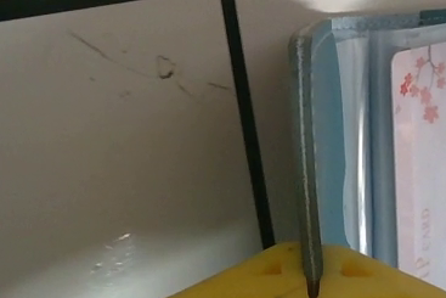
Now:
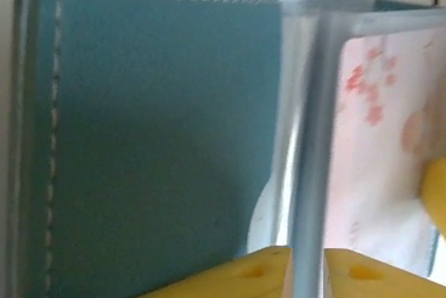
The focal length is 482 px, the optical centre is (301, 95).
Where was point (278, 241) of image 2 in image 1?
[362, 247]
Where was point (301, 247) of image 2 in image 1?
[382, 251]
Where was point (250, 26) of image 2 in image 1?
[322, 78]
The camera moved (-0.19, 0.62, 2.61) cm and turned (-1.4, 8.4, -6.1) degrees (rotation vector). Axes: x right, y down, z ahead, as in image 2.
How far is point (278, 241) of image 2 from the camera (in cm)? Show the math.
In image 1: (362, 247)
Lens distortion: small
Corrected for the turn = (362, 247) rotated by (1.4, -8.4, 6.1) degrees = (275, 235)
Disparity in y = 235 − 241 = -6 px, too small to triangulate
Estimated depth ≈ 11.8 cm
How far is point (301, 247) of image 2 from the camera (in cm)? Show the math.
In image 1: (382, 251)
Lens distortion: small
Corrected for the turn = (382, 251) rotated by (1.4, -8.4, 6.1) degrees = (294, 240)
Disparity in x = 294 − 301 = -7 px, too small to triangulate
Estimated depth ≈ 11.9 cm
